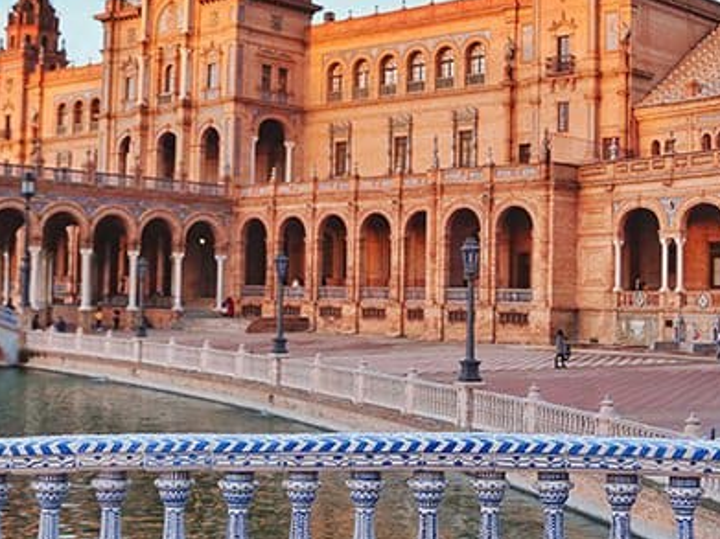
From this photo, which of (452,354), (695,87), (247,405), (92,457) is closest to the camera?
(92,457)

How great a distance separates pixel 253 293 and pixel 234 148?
288 inches

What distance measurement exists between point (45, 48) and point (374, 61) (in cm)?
2912

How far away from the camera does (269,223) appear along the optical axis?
179 ft

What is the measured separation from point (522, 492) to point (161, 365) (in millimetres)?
16986

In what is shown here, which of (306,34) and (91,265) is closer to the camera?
(91,265)

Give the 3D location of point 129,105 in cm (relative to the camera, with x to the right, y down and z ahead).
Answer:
(-1232, -886, 6455)

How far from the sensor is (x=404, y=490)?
58.4 ft

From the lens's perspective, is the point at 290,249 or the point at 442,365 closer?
the point at 442,365

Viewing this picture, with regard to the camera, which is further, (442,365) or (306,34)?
(306,34)

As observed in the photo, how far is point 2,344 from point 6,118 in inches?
1539

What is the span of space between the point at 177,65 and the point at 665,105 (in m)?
26.8

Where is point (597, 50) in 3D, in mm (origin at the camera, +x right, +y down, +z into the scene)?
(10038, -9264, 49200)

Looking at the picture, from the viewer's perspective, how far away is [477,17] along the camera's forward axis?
5478 cm

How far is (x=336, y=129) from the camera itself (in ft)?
198

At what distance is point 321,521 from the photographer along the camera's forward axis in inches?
606

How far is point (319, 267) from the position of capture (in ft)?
172

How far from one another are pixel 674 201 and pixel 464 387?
22762mm

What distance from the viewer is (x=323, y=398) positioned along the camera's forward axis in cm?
2495

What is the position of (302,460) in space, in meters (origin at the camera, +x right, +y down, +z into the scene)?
(-0.19, 0.66, 4.15)

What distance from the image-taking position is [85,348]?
3754cm

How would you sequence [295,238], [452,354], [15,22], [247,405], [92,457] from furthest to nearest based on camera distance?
[15,22] > [295,238] > [452,354] > [247,405] > [92,457]

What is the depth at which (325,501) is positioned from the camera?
16.7 metres
